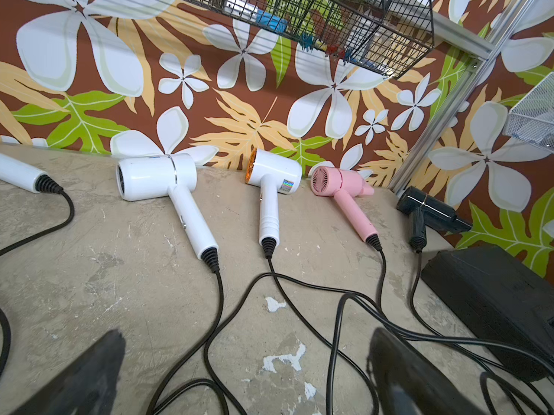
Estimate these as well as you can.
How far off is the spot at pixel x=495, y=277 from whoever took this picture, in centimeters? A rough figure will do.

48

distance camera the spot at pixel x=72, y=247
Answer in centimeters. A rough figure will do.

29

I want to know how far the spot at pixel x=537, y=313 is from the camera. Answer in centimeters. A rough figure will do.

44

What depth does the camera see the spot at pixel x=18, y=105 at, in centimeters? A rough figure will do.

39

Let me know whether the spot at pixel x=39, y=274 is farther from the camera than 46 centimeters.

no

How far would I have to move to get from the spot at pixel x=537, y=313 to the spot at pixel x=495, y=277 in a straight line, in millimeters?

64

